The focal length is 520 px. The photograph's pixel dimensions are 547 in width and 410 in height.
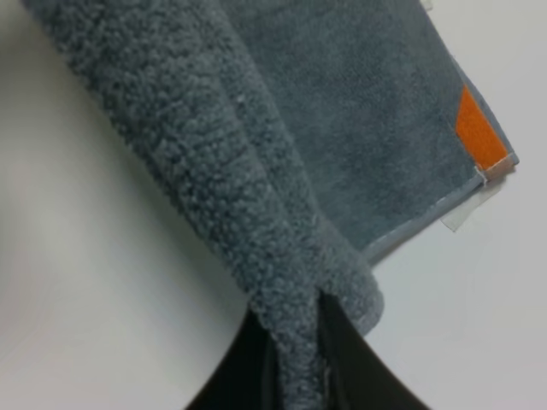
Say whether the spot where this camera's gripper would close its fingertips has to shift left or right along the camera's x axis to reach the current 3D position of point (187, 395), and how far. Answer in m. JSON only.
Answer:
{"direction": "left", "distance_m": 0.047}

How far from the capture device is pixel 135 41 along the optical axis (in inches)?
4.16

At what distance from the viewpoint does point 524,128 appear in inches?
12.08

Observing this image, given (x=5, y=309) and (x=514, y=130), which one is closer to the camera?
(x=5, y=309)

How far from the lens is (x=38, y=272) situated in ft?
0.871

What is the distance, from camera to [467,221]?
297 millimetres

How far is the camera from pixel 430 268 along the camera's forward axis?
293 mm

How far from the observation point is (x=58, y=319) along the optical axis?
266 millimetres

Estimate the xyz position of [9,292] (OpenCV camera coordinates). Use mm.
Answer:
(-133, 44, 264)

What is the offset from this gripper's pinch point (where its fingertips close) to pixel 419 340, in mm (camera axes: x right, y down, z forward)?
(77, 44, 168)

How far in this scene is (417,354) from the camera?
28.7 centimetres

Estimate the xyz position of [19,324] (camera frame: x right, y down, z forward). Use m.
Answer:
(-0.128, 0.060, 0.263)

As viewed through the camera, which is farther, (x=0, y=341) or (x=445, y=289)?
(x=445, y=289)

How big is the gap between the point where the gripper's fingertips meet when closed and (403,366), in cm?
18.8

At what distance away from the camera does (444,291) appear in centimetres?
29.3

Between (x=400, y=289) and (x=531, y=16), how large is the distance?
0.606 feet

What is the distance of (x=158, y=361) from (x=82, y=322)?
0.142 ft

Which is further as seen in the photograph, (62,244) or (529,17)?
(529,17)

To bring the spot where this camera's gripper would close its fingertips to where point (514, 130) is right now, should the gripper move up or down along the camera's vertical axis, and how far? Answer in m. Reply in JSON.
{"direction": "up", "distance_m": 0.073}

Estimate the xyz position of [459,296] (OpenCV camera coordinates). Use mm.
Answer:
(103, 51, 293)

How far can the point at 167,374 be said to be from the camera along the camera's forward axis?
0.269m

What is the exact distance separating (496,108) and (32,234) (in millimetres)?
264

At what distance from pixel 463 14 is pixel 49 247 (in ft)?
0.872

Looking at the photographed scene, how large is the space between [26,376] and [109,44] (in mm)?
216
